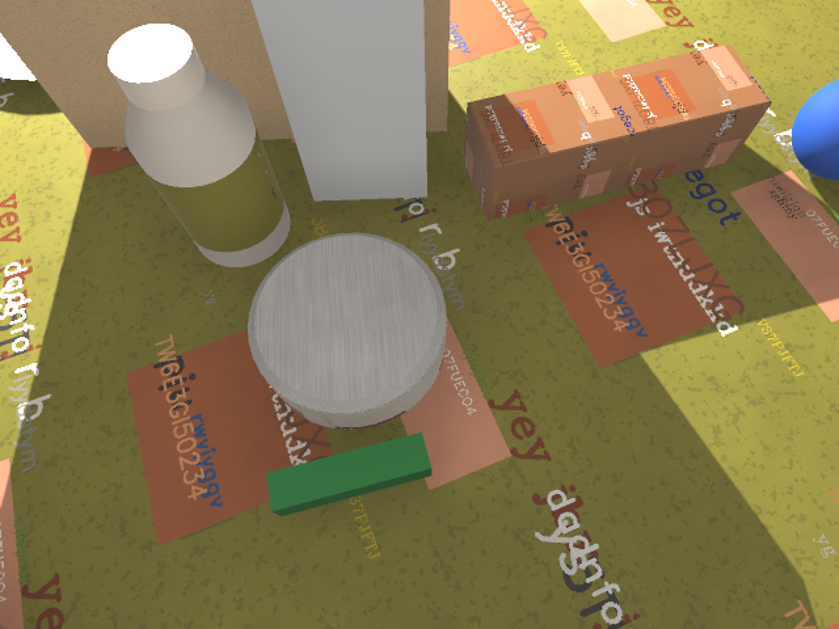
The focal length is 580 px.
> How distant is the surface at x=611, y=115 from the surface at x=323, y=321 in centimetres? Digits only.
16.7
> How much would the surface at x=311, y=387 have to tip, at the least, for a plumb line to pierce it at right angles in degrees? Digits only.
0
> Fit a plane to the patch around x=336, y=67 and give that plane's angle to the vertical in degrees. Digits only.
0
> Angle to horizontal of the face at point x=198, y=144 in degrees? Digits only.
61
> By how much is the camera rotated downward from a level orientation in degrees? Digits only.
65
